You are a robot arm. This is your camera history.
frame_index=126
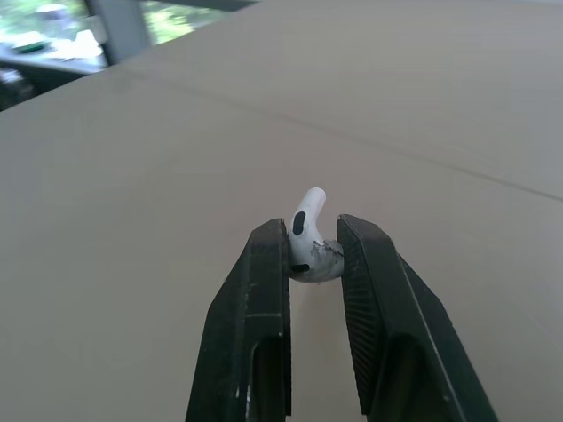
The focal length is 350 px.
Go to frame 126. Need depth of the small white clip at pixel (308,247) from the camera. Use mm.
roughly 84 millimetres
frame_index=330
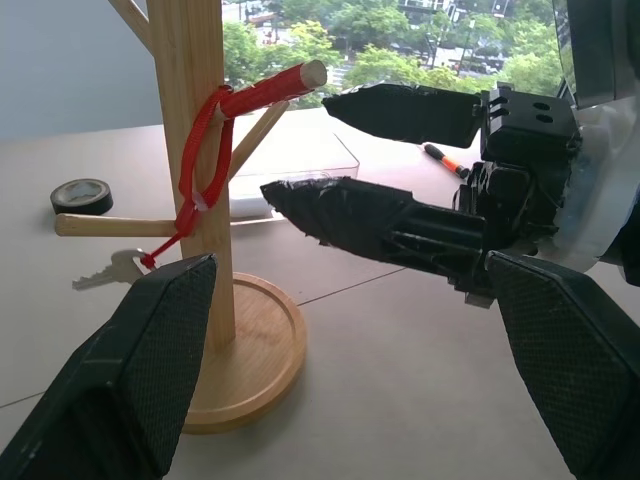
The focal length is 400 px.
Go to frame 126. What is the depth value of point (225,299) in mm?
roughly 67 millimetres
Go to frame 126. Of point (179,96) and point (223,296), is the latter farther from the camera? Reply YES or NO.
NO
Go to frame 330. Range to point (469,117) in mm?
roughly 178 millimetres
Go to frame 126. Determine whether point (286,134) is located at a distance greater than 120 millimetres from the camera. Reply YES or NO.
YES
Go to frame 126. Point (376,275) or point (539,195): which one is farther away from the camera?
point (539,195)
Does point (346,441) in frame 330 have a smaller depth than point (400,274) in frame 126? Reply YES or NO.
NO
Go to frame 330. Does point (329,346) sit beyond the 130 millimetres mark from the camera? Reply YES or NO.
YES
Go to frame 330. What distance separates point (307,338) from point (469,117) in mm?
roughly 195 millimetres
